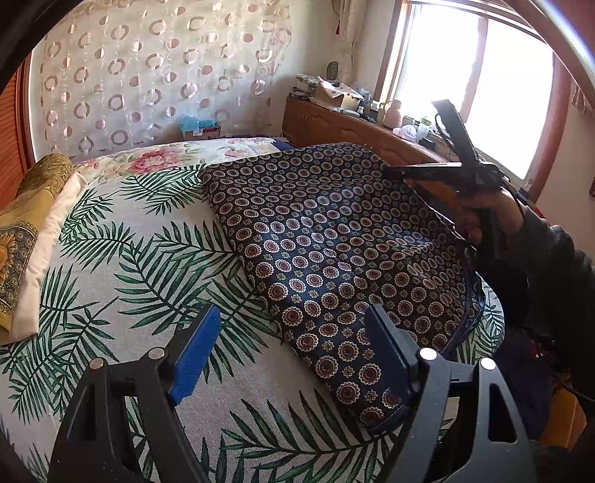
[request] Looking at this photo, is point column 132, row 250 or point column 201, row 402 farther from where the picture was taken?
[reply] Point column 132, row 250.
[request] What distance separates point column 167, row 289 from the camera in centimetres?
[reply] 17.4 centimeters.
[request] Give me the difference in range between point column 301, row 104 and point column 430, row 369, the first being farther. In centimetres, please.
[reply] 169.0 centimeters.
[request] Less than 33 centimeters between the lens and point column 354, row 342? (yes/no)
[reply] Yes.
[request] Estimate the camera's range to point column 293, row 261. In centimetres, please.
[reply] 20.8 centimeters.
[request] How far would I have to move to get from point column 301, row 104 to point column 354, row 342 in a straight line in centimetres?
[reply] 209.7 centimeters.
